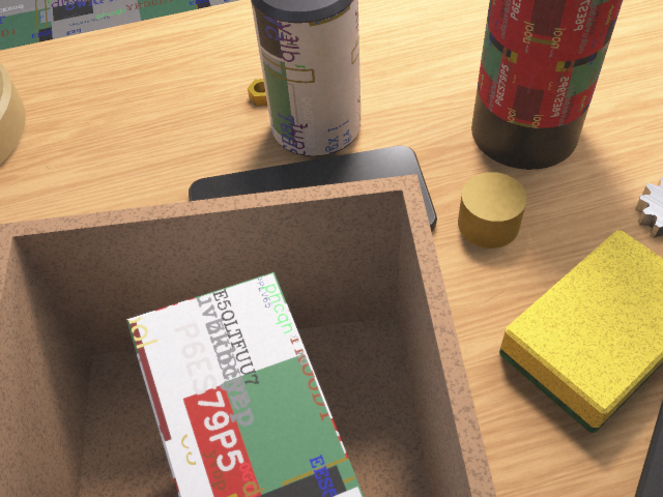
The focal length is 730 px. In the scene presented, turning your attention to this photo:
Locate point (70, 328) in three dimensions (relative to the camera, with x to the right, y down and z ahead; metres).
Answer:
(-0.144, 0.044, 0.403)

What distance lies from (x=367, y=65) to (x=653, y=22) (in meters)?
0.236

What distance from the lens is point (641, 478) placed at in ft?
1.215

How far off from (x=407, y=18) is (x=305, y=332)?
0.310 meters

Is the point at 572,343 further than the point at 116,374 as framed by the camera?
No

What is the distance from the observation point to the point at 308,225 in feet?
1.173

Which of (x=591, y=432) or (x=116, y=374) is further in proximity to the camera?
(x=116, y=374)

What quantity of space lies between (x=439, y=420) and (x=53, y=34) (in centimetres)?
162.4

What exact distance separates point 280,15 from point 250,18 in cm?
20.7

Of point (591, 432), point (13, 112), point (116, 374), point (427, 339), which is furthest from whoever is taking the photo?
point (13, 112)

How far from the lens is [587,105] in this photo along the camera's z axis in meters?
0.477

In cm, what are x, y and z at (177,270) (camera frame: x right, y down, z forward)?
(-7.9, 1.1, 37.6)

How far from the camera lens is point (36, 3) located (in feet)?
5.739

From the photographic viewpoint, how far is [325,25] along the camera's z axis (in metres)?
0.431

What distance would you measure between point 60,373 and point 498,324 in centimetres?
24.8

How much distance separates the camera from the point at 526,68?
0.440 m

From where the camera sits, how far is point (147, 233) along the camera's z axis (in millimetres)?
349

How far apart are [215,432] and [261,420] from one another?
0.65 inches

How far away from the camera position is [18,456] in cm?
31.7

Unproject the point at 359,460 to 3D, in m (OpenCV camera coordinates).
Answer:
(0.015, 0.112, 0.388)

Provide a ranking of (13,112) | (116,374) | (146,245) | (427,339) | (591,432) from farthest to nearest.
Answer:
(13,112), (116,374), (591,432), (146,245), (427,339)

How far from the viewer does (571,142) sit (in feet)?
1.630
